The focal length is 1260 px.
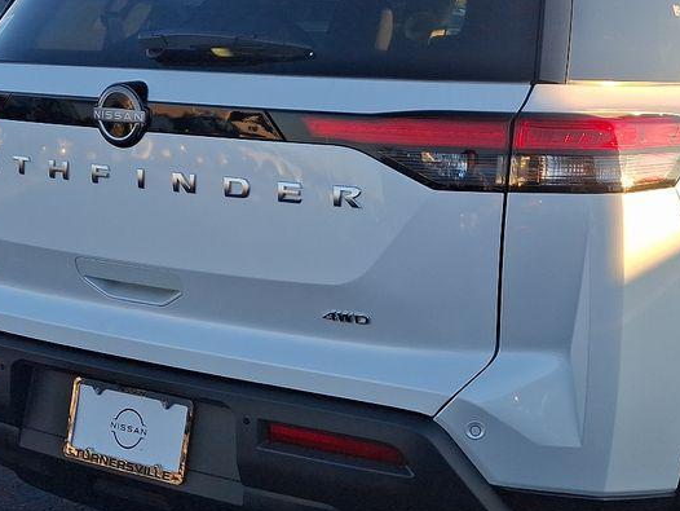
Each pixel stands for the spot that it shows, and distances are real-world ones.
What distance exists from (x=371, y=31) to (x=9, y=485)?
7.28ft

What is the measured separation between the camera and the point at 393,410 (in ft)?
7.94

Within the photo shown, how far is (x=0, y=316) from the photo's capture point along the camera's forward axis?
2.94 m

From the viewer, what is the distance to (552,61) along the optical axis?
7.97 ft

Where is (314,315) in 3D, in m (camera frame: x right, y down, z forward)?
(-0.05, 0.12, 2.50)

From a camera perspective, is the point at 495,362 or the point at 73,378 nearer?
the point at 495,362

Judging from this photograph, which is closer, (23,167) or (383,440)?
(383,440)

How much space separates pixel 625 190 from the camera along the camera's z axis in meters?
2.37

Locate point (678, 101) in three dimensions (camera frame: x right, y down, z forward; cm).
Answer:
(72, -33, 265)

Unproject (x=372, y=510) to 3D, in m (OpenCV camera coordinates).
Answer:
(0.06, 0.50, 2.46)

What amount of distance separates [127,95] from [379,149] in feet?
1.98

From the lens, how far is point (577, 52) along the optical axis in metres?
2.47

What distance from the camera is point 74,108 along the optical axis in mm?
2785

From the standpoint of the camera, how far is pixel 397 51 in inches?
98.4

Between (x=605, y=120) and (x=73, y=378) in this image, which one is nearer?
(x=605, y=120)

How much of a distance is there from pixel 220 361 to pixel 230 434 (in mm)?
149

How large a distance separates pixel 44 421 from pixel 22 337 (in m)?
0.20

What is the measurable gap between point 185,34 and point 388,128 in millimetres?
579

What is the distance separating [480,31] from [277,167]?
48cm

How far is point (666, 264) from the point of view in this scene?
246 cm

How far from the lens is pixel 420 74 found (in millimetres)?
2452
